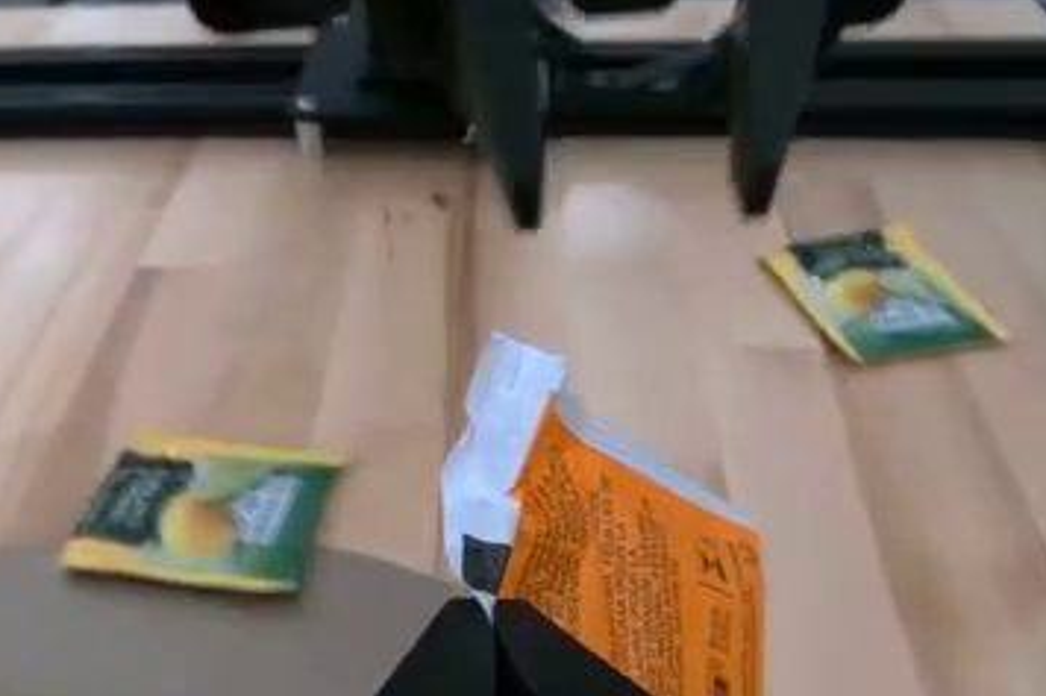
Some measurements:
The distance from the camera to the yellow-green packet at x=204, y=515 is 29.9 centimetres.
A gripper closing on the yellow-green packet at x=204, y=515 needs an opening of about 7.5 centimetres.
